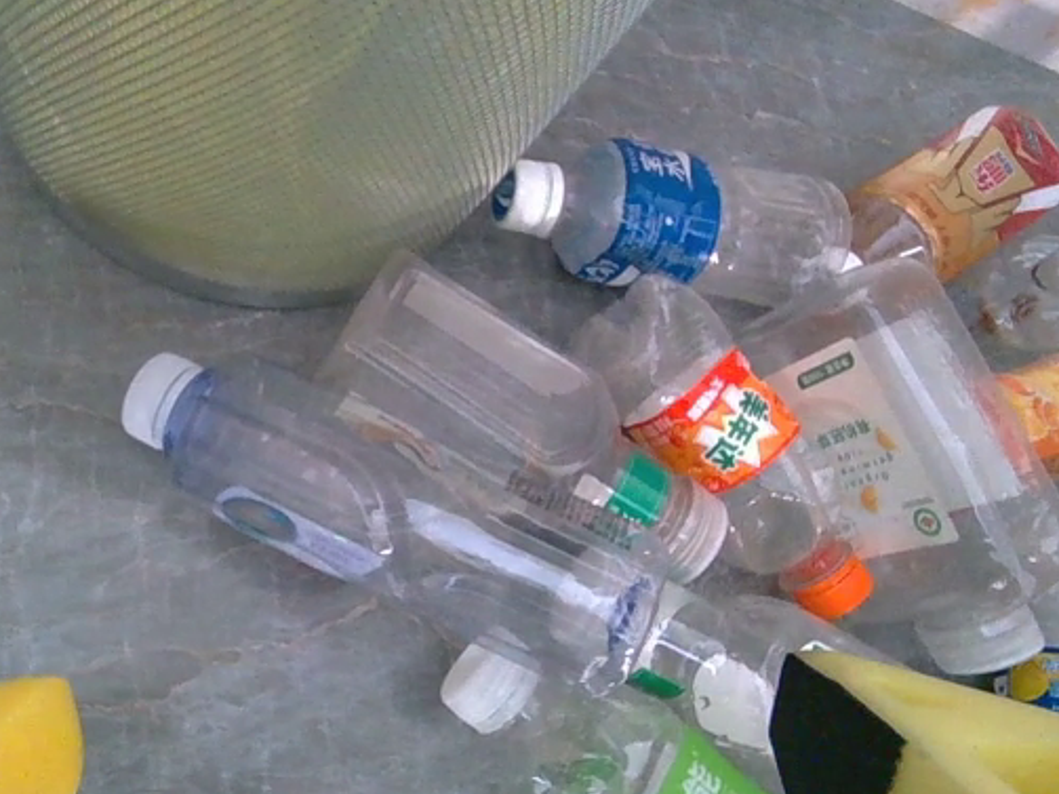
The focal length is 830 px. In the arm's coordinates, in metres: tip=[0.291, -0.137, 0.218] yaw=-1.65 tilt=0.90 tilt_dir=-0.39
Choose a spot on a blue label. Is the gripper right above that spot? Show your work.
Blue label: pixel (672, 203)
Spot straight below the gripper: (206, 724)
Offset right in the picture ≈ 0.164 m
Offset up in the picture ≈ 0.200 m
Picture right, in the arm's axes = (cos(yaw), sin(yaw)) = (cos(-1.65), sin(-1.65)) = (-0.079, -0.997)
Picture up, in the arm's axes = (-sin(yaw), cos(yaw)) = (0.997, -0.079)
Move = offset right * picture right + offset up * picture up = 0.164 * (-0.079, -0.997) + 0.200 * (0.997, -0.079) = (0.186, -0.179) m
New position = tip + move = (0.291, -0.137) + (0.186, -0.179) = (0.477, -0.316) m
Distance to move = sqrt(0.186^2 + (-0.179)^2) = 0.258 m
Lined up (within 0.02 m)? 0.258 >= 0.02, so no
